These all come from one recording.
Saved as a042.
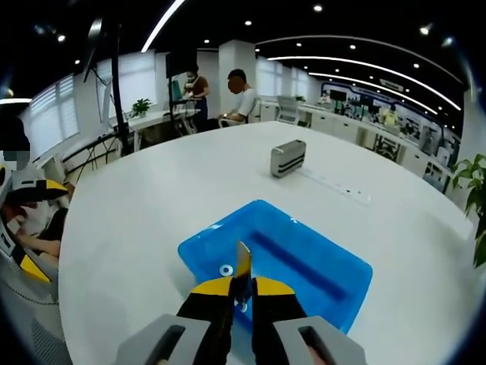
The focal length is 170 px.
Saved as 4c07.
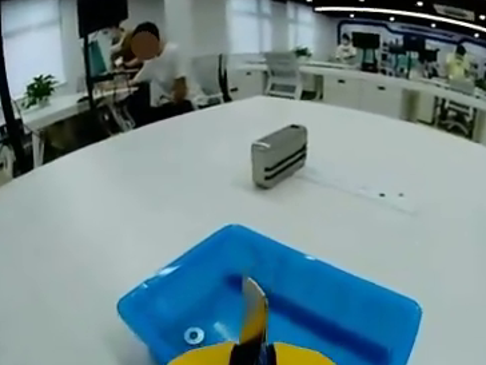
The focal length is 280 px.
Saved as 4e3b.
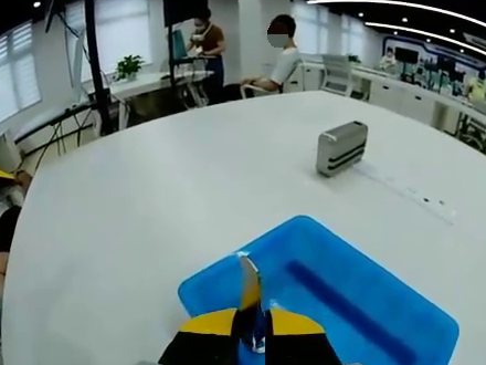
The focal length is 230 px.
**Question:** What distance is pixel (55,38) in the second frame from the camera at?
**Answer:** 3.162 metres

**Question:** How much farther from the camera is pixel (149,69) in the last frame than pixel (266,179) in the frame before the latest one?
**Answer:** 3.370 metres

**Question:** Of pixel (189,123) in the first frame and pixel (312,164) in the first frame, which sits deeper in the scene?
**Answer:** pixel (189,123) in the first frame

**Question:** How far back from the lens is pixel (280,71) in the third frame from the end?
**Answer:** 4.855 metres

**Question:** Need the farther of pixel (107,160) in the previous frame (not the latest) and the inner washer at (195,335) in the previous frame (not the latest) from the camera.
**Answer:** pixel (107,160) in the previous frame (not the latest)

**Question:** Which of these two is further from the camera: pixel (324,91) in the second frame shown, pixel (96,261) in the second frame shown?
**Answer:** pixel (324,91) in the second frame shown

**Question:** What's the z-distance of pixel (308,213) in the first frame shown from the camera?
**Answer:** 0.271 metres

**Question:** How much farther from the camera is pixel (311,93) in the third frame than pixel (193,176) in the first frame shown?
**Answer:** 0.538 metres

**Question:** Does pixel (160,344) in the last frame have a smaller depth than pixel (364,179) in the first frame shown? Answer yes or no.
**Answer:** yes

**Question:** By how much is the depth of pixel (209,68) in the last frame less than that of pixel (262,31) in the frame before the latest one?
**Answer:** 3.066 metres

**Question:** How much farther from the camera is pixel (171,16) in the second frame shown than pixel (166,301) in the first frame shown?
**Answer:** 3.403 metres

